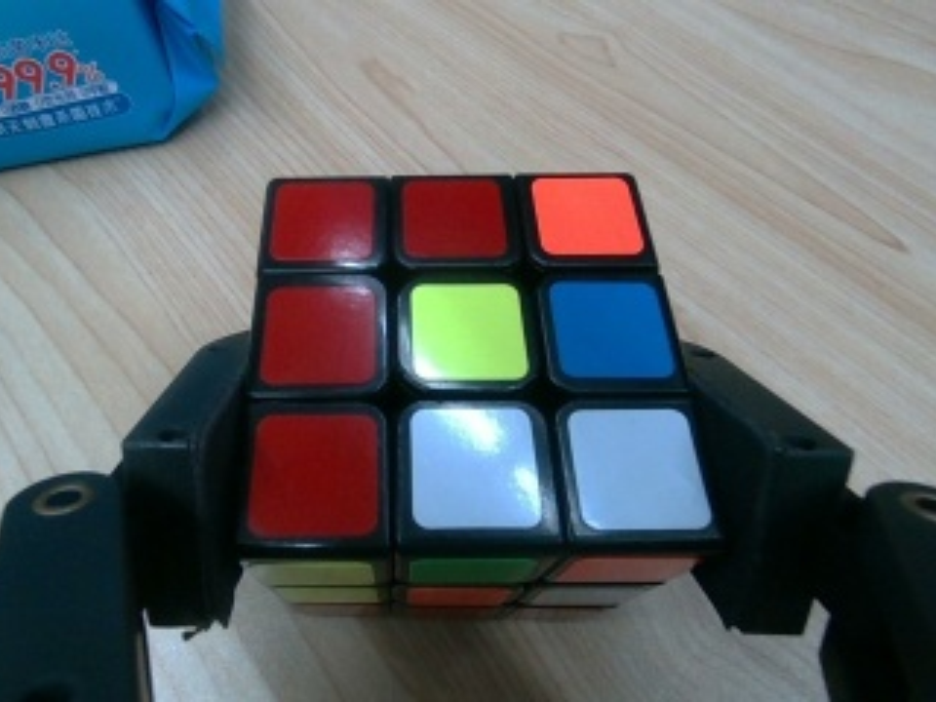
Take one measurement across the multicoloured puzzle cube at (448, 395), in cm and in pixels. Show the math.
Physical size ≈ 4.8 cm
Edge pixels: (250, 399), (686, 392)
Size in pixels = √((686 − 250)² + (399 − 392)²) = 436 px
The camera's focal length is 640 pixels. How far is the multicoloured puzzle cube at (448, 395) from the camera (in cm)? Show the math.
Distance = focal length × physical size ÷ size in pixels = 640 × 4.8 ÷ 436 = 7.0 cm
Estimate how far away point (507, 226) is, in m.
0.08
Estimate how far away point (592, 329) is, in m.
0.07
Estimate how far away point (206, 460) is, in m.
0.06
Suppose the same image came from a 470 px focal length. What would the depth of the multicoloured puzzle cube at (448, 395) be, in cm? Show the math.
Distance = focal length × physical size ÷ size in pixels = 470 × 4.8 ÷ 436 = 5.2 cm
